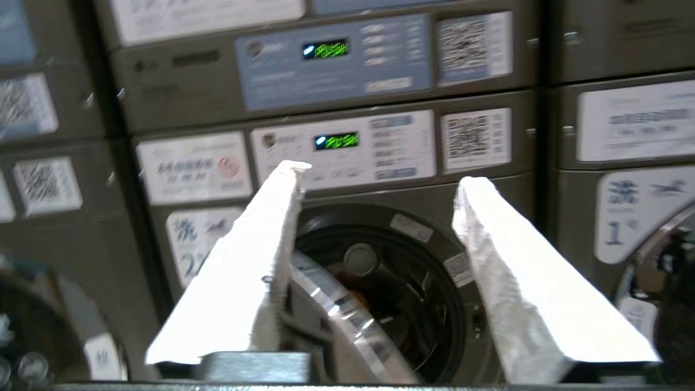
- Identify the one closer to the camera: pixel <19, 245> or pixel <404, 18>.
[a] pixel <19, 245>
[b] pixel <404, 18>
- [b]
- what is distance of pixel <76, 201> to the camera
[a] 11.4 inches
[b] 23.4 inches
[c] 5.6 inches
- [b]
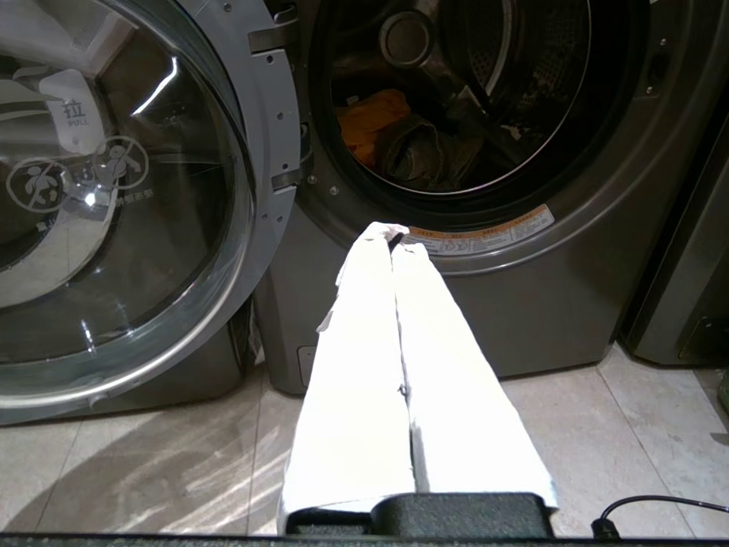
- Identify the one closer to the camera: pixel <332, 161> or pixel <89, 482>.
[a] pixel <89, 482>
[b] pixel <332, 161>
- [b]
- what is distance of pixel <213, 507> to the camera
[a] 5.4 inches
[b] 30.7 inches
[c] 9.6 inches
[d] 17.2 inches
- [b]
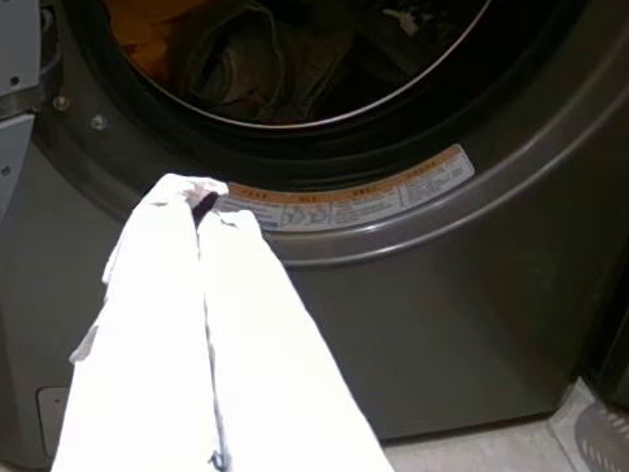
- Identify the one closer to the camera: pixel <280, 121> or pixel <379, 165>.
[a] pixel <280, 121>
[b] pixel <379, 165>
- [b]
- what is distance of pixel <130, 79> to the camera
[a] 15.2 inches
[b] 28.4 inches
- [b]
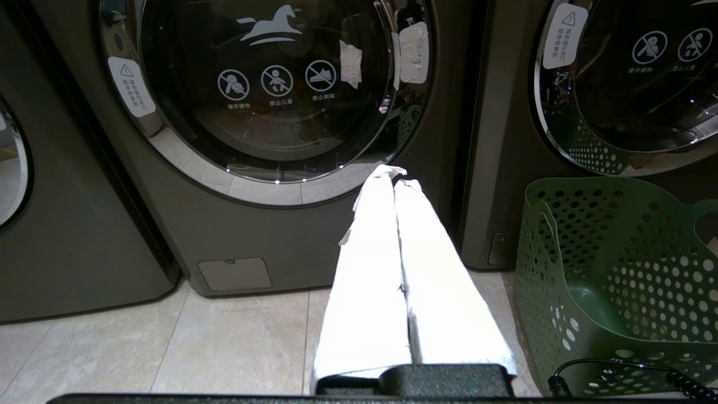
- Identify the one closer to the camera: pixel <308, 155> or pixel <154, 304>.
[a] pixel <154, 304>
[b] pixel <308, 155>
- [b]
- what is distance of pixel <570, 28> to the camera
[a] 16.2 inches
[b] 11.3 inches
[c] 7.9 inches
[d] 23.2 inches
- [d]
